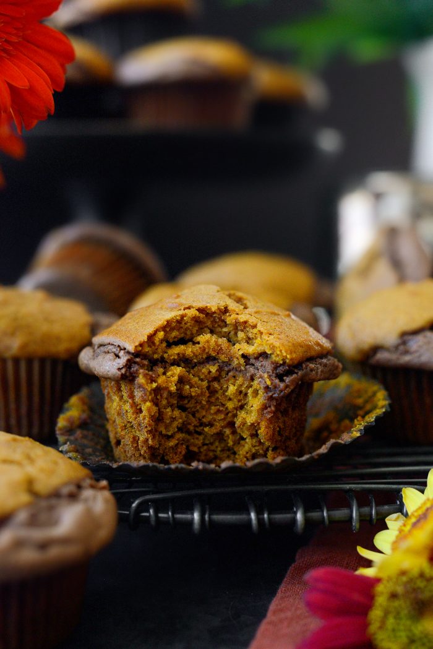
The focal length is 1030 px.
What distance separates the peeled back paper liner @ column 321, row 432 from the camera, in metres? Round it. Roughly 0.33 m.
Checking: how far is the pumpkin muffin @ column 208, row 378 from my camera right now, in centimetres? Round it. Around 30 cm.
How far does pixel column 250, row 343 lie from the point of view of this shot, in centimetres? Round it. Pixel column 250, row 343 sits about 30 cm away.
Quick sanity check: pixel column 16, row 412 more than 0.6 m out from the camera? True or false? false
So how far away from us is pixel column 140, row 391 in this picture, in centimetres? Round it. Somewhere near 29 cm.
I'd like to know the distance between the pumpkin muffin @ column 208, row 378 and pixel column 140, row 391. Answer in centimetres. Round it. About 2 cm.
